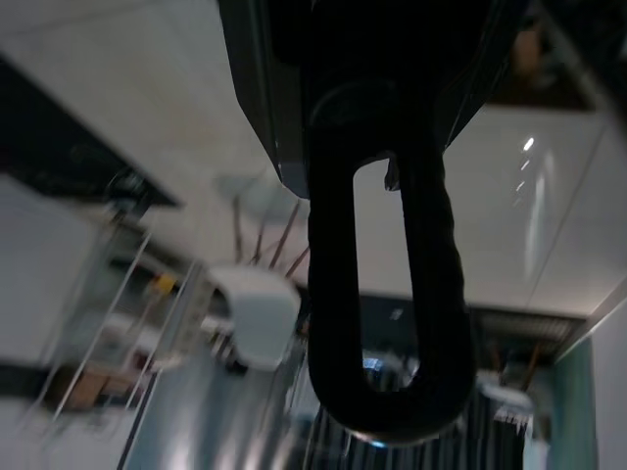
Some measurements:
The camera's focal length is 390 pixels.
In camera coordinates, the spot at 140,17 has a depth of 38.2in.
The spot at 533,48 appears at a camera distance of 31.2in.
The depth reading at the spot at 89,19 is 39.5in.
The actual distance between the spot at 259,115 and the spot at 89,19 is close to 48.1in.
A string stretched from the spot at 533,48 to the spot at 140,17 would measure 35.9in.
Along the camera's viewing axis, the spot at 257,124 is 2.9in out.
